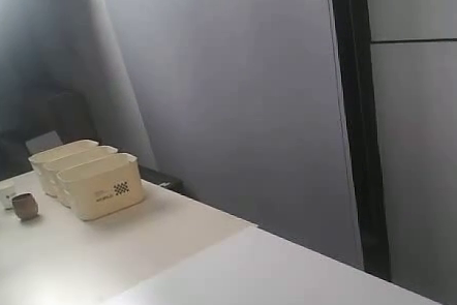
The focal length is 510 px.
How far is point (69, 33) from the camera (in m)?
2.749
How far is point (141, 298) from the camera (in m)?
1.156
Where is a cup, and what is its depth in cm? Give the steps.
Position in the image: (25, 206)
Opposite edges: (19, 194), (31, 218)
Apparent size = sqrt((31 - 19)^2 + (218 - 194)^2) = 27 px
True size: about 9.0 cm
Depth = focal length * true size / apparent size = 510 * 9.0 / 27 = 170.0 cm
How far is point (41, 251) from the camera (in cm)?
150.2
